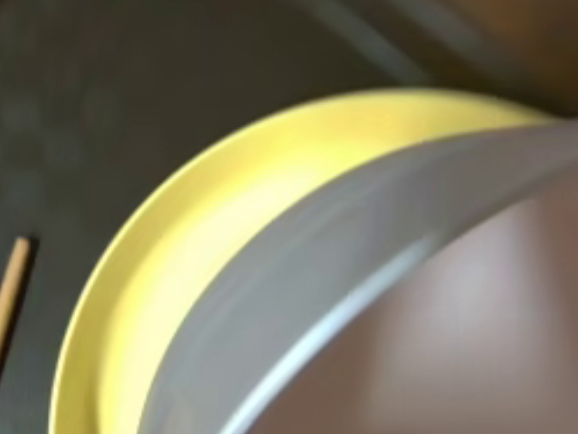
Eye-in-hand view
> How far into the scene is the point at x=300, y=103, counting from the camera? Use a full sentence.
The camera sees the point at x=300, y=103 at a depth of 0.234 meters.
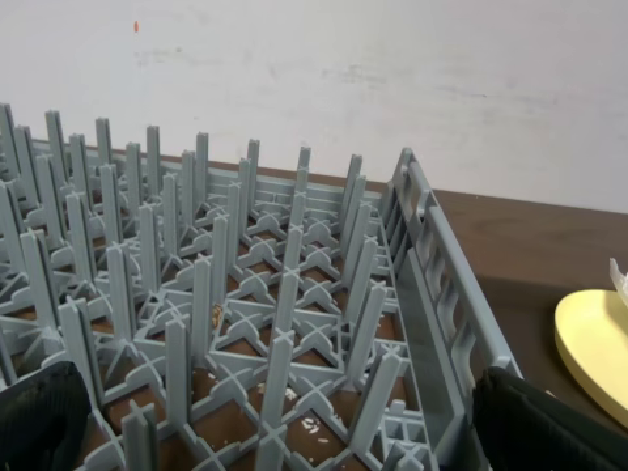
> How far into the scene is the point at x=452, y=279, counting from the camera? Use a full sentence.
The camera sees the point at x=452, y=279 at a depth of 0.279 meters.
